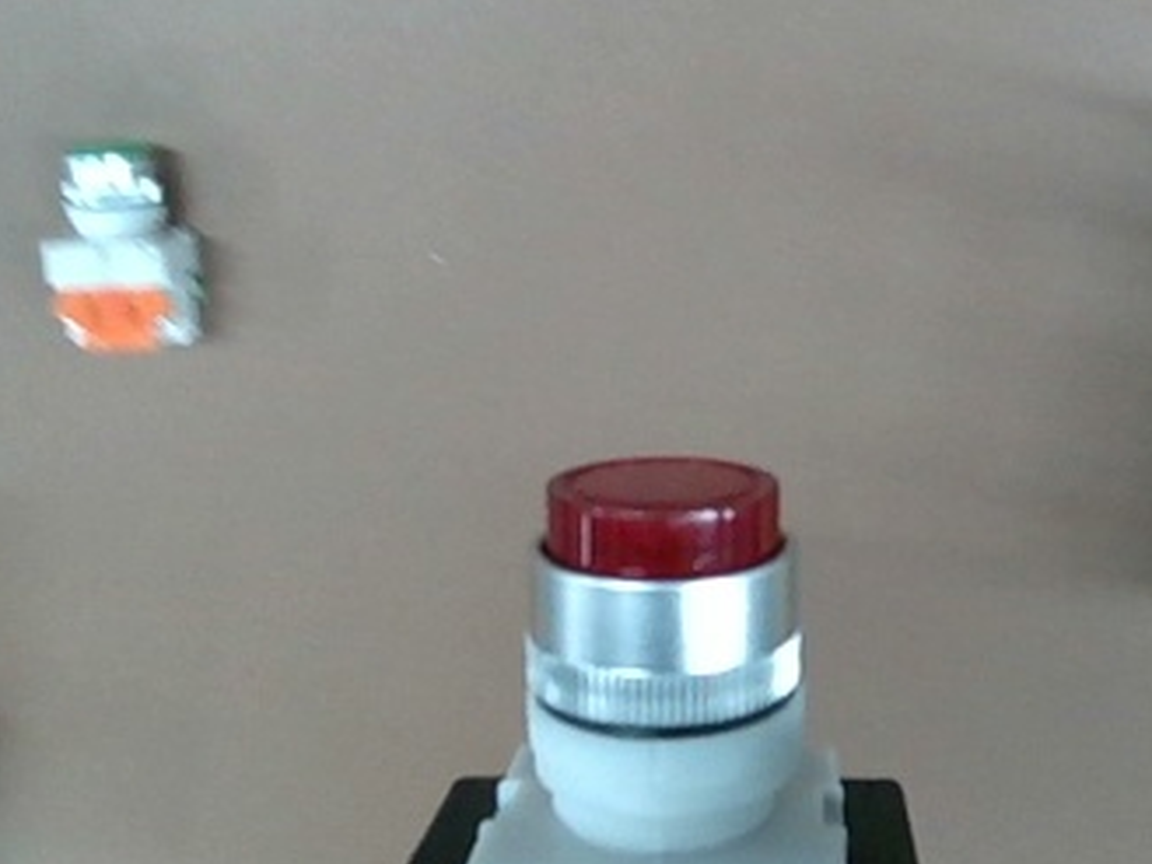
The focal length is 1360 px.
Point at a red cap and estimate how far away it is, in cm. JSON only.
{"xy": [642, 515], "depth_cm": 12.8}
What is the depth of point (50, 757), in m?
0.503
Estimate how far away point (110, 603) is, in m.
0.485
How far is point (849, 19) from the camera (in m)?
0.434
